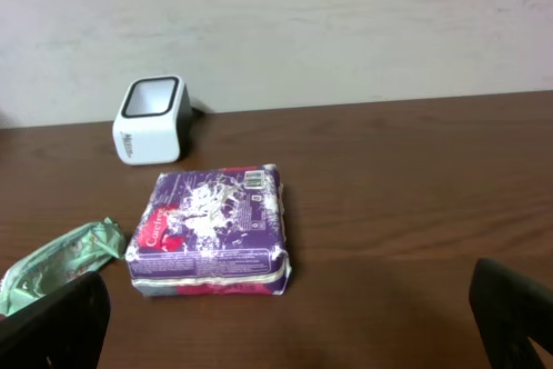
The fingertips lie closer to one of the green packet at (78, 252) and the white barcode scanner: the green packet.
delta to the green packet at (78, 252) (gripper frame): Left by 189 mm, then down by 139 mm, then forward by 196 mm.
